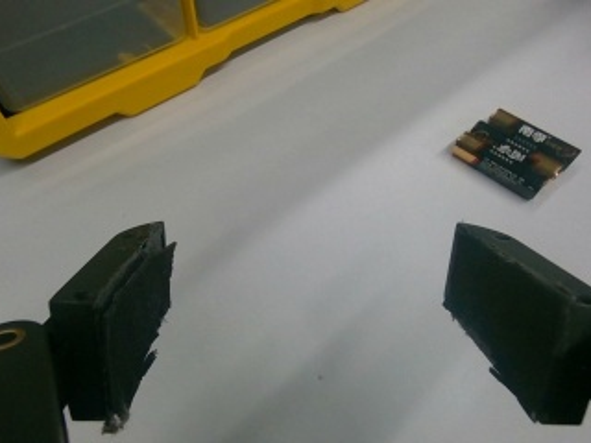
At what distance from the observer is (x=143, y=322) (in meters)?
0.079

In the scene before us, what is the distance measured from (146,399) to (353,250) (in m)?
0.115

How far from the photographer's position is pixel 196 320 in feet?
0.582

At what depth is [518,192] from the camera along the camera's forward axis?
222 mm

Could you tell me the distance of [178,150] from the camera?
0.770 ft

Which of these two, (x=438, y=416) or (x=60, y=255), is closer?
(x=438, y=416)

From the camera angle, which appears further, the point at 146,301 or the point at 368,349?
the point at 368,349

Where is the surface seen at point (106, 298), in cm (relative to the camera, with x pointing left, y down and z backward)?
(3.2, 1.3, -6.5)

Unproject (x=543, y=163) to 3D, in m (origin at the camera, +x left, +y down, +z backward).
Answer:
(-0.133, -0.031, -0.221)

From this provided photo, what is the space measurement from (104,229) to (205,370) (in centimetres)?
9.1

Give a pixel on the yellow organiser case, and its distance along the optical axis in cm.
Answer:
(104,87), 22.8 cm

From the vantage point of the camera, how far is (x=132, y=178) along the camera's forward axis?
22.2 cm

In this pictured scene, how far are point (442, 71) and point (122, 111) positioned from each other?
0.717 feet

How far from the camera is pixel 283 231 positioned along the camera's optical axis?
0.678 feet

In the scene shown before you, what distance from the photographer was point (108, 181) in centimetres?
21.9

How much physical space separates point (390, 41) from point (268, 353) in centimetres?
25.1

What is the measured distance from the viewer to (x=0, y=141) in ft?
0.666

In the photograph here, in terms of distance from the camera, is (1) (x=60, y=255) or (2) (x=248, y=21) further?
(2) (x=248, y=21)
